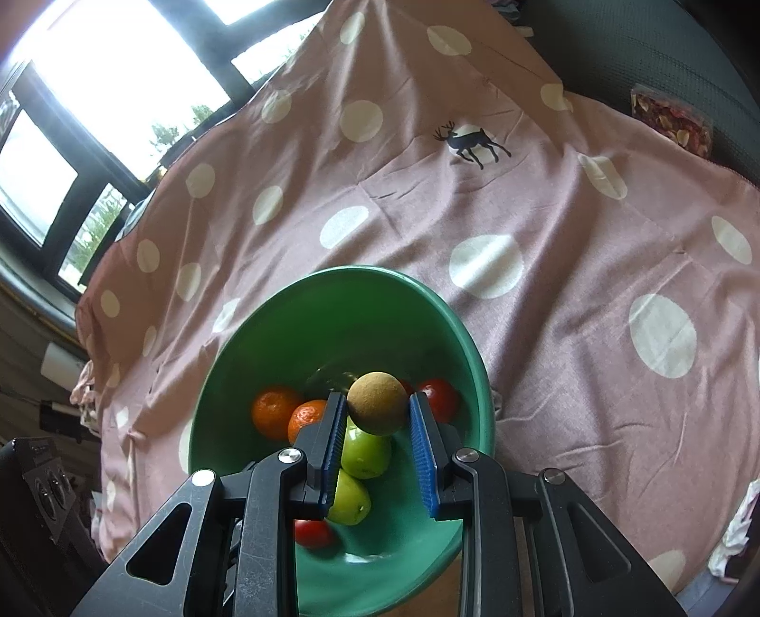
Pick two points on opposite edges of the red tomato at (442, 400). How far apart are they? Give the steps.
Actual span ≈ 2.7 cm
Edges: (430, 379), (453, 417)
Span in pixels = √((453 − 430)² + (417 − 379)²) = 44 px
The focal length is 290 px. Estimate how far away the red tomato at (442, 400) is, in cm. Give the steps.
Distance = focal length × actual span ÷ span in pixels = 290 × 2.7 ÷ 44 = 17.8 cm
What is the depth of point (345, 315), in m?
0.203
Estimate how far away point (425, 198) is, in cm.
30.2
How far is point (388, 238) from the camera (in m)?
0.289
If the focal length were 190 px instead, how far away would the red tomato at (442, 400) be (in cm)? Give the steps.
Distance = focal length × actual span ÷ span in pixels = 190 × 2.7 ÷ 44 = 11.7 cm
